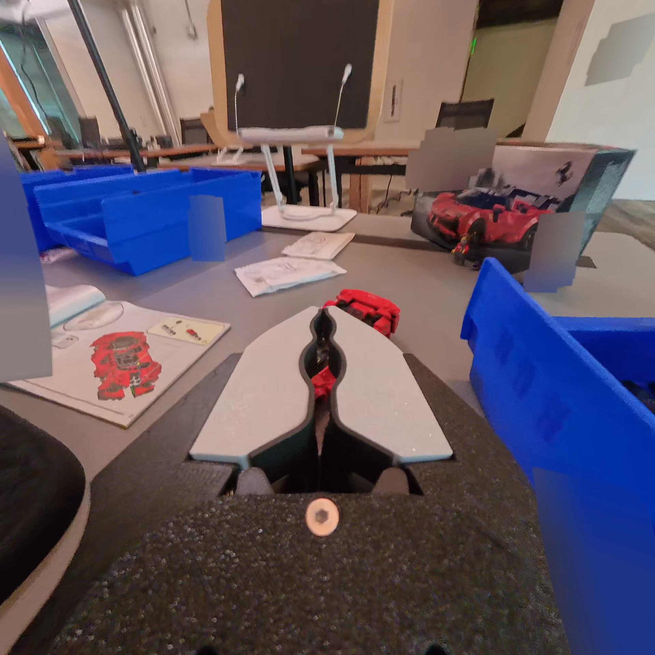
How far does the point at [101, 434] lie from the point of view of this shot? about 19.0 centimeters
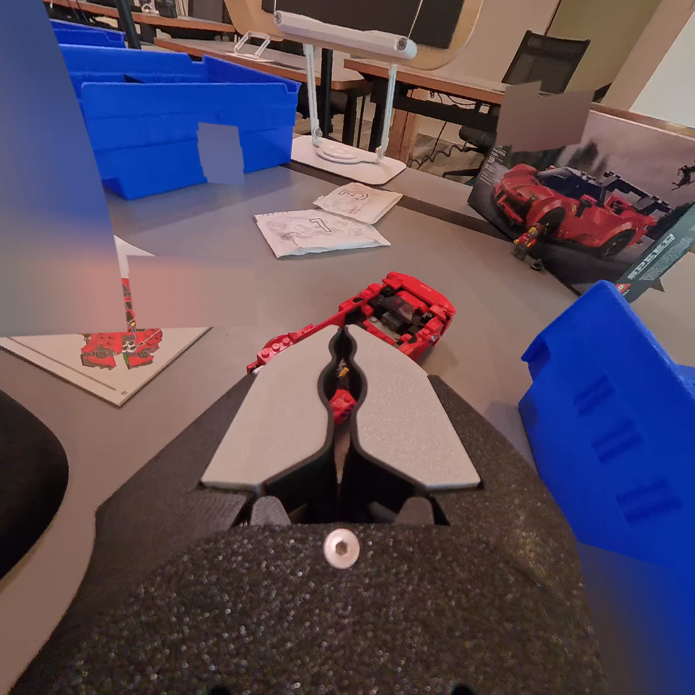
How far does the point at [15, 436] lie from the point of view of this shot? about 13.7 centimeters
